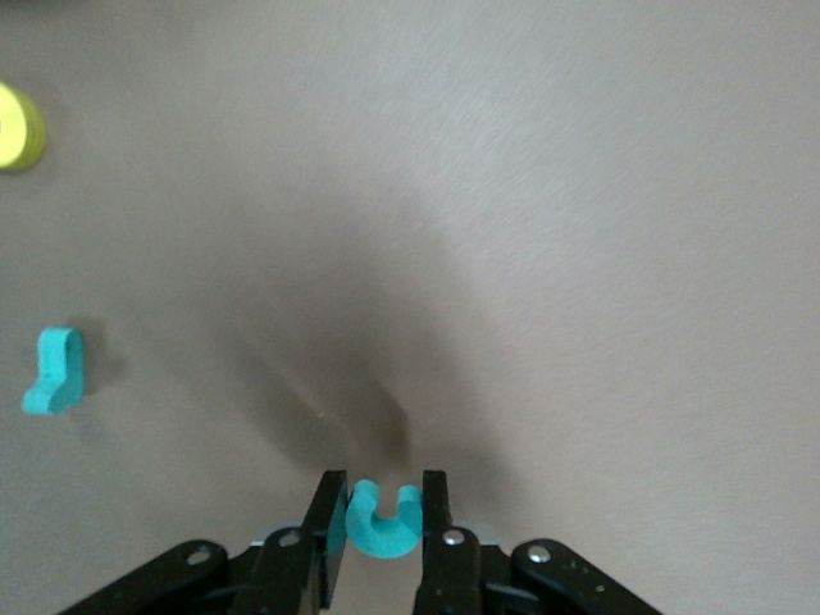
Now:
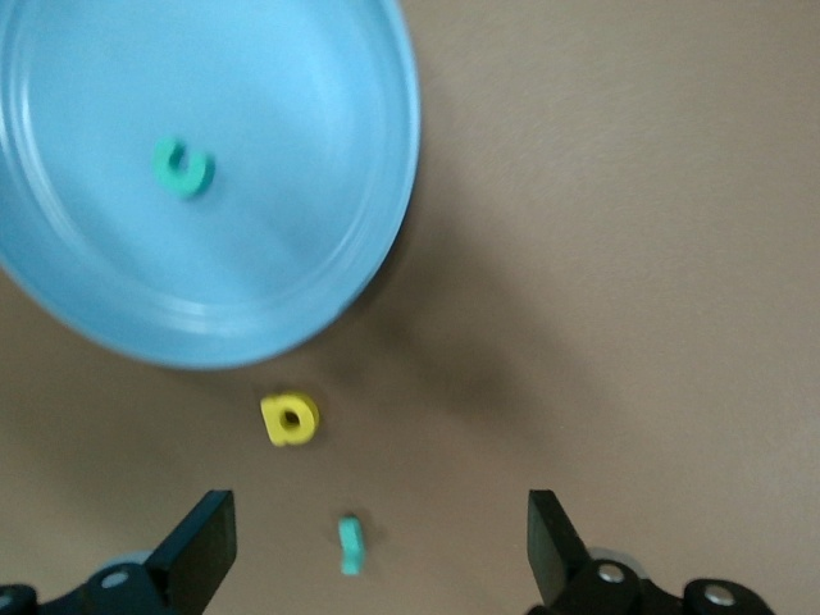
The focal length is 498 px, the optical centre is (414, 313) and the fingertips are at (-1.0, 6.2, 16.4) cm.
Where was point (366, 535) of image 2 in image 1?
[88, 362]
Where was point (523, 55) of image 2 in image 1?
out of view
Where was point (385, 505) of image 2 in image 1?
[134, 322]
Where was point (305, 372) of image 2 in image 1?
[29, 53]
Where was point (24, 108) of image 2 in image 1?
out of view
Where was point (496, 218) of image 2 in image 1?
out of view
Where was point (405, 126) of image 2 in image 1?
out of view
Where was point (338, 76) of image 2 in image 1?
out of view
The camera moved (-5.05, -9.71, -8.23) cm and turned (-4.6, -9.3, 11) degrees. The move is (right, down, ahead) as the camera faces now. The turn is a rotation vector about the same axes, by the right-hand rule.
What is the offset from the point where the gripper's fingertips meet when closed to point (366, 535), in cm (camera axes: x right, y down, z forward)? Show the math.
Match in image 1: (88, 362)
Lens distortion: small
Corrected for the turn = (88, 362) rotated by (4.6, 9.3, -11) degrees = (205, 368)
Shift in y = 368 - 535 = -167 px
Pixels from centre = 368 - 313 = 55 px
Depth = (focal length * move down - pixels from centre * move ahead) / shift = (498 * (-9.71) - 55 * (-8.23)) / (-167) = (-4835.58 - (-452.65)) / (-167) = -4382.93 / (-167) = 26.2 cm
Right of the camera = (x - centre x) * depth / focal length = (366 - 414) * 26.2 / 498 = -2.5 cm
Down from the camera = (y - centre y) * depth / focal length = (535 - 313) * 26.2 / 498 = 11.7 cm
Offset = (right, down, depth) - fingertips = (-2.5, 11.7, 26.2) - (-1.0, 6.2, 16.4) = (-1.5, 5.5, 9.8) cm
Is that point where the fingertips would close? no
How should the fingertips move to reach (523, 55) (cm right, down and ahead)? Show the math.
Match in image 1: out of view, so can't triangulate
Depth: about 19.6 cm
Right of the camera = (x - centre x) * depth / focal length = (523 - 414) * 19.6 / 498 = 4.3 cm
Down from the camera = (y - centre y) * depth / focal length = (55 - 313) * 19.6 / 498 = -10.2 cm
Offset = (right, down, depth) - fingertips = (4.3, -10.2, 19.6) - (-1.0, 6.2, 16.4) = (5.3, -16.4, 3.2) cm
Is that point where the fingertips would close? no
